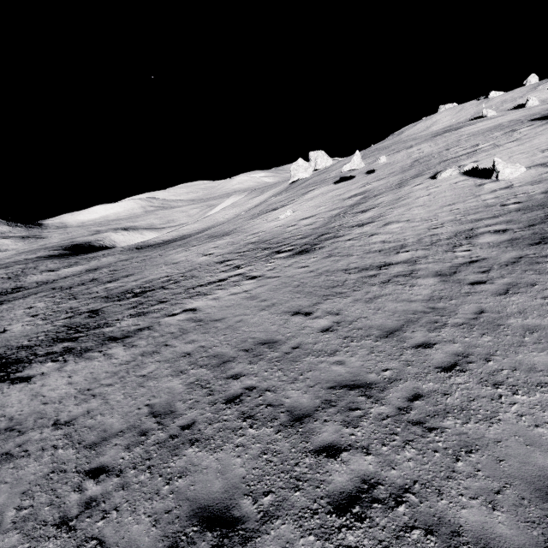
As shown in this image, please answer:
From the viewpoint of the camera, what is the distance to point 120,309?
66.6ft

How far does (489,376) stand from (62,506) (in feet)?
33.0

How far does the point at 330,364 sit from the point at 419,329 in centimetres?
302

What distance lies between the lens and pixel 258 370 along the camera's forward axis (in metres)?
8.98

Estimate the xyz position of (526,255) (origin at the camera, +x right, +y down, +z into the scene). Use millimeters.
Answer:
(9620, -702, 10453)

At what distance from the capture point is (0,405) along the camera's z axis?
1130cm

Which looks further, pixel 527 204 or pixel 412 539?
pixel 527 204

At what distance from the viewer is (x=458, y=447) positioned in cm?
502

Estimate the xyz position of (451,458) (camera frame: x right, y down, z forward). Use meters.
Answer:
(3.16, 3.29, 4.88)

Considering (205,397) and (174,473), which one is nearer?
(174,473)

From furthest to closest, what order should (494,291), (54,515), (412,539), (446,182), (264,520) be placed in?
(446,182), (494,291), (54,515), (264,520), (412,539)

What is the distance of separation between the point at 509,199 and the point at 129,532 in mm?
21472

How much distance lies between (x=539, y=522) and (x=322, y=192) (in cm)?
3932

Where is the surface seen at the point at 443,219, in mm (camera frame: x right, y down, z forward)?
(10342, -3308, 16672)

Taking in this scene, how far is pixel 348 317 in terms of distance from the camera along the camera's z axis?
10469 mm

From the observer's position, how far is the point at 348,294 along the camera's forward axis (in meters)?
12.3

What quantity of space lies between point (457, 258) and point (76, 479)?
1516 centimetres

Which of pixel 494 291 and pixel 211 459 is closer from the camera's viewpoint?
pixel 211 459

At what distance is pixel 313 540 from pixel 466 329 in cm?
662

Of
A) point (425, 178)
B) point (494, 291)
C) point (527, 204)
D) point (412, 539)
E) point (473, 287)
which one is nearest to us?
point (412, 539)

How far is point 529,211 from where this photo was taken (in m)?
13.7

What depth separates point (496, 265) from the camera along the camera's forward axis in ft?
34.5

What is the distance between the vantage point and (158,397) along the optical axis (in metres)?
9.06
